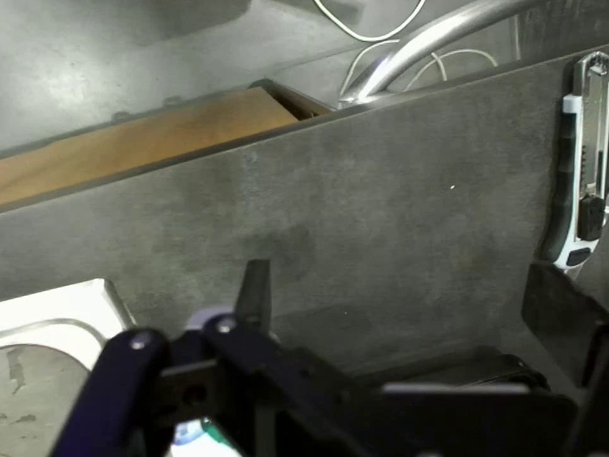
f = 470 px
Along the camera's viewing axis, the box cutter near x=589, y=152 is 0.342 meters out.
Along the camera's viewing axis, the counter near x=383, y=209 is 0.350 meters out.
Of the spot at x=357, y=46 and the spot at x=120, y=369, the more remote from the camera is the spot at x=357, y=46.
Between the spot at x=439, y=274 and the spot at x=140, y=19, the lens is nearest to the spot at x=439, y=274.
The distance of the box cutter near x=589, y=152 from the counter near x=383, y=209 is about 0.159 meters.
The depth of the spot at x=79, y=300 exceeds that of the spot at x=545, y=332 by 0.184 meters.
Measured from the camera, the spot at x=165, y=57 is 1.098 meters away.
